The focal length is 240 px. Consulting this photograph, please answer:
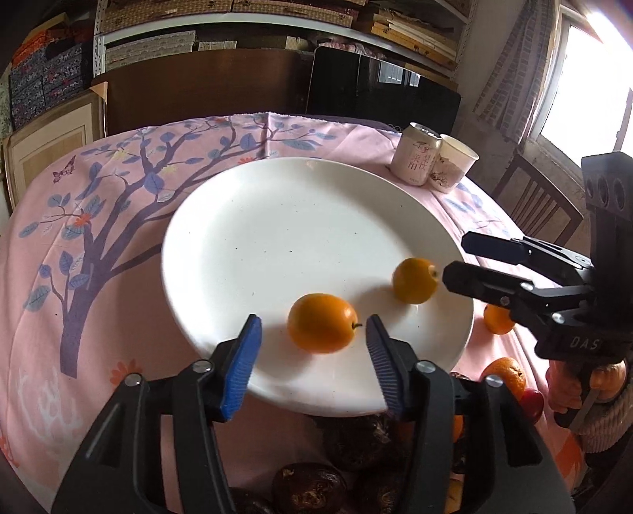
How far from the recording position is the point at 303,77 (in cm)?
82.9

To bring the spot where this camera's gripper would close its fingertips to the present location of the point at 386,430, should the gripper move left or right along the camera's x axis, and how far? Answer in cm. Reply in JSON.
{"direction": "right", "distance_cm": 4.0}

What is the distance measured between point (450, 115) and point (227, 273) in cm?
155.4

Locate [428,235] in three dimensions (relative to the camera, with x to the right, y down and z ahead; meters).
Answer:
(0.121, -0.027, 0.234)

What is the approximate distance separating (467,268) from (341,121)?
0.503 meters

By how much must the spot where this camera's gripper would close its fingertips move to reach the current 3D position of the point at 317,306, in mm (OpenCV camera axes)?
(3, -11, -4)

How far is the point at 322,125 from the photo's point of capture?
0.438m

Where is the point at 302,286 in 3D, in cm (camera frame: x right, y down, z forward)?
(-0.8, 1.9, 18.4)

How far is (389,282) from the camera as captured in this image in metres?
0.202

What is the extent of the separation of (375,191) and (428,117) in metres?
1.244

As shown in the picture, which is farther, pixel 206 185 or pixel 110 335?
pixel 206 185

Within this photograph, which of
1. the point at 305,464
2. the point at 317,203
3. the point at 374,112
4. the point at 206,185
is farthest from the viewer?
the point at 374,112

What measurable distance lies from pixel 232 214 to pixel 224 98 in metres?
0.894

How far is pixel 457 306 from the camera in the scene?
0.569 ft

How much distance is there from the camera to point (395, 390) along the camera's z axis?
0.068 m

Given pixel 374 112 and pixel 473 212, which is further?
pixel 374 112

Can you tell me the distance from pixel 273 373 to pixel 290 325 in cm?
3.0

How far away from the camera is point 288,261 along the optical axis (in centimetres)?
19.6

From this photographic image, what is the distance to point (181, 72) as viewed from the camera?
0.630 metres

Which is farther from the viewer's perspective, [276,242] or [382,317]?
[276,242]

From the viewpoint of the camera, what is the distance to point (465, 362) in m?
0.168

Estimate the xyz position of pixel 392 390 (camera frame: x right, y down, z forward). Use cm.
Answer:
(2.7, 4.5, 7.2)

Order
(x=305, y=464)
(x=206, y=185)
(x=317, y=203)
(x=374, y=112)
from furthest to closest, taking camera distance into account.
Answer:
1. (x=374, y=112)
2. (x=317, y=203)
3. (x=206, y=185)
4. (x=305, y=464)

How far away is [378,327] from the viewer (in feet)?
0.330

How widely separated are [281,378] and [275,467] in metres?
0.059

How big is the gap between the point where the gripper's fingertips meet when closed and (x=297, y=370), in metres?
0.032

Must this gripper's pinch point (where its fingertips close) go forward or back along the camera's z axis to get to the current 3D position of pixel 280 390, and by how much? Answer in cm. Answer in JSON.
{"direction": "back", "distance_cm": 2.1}
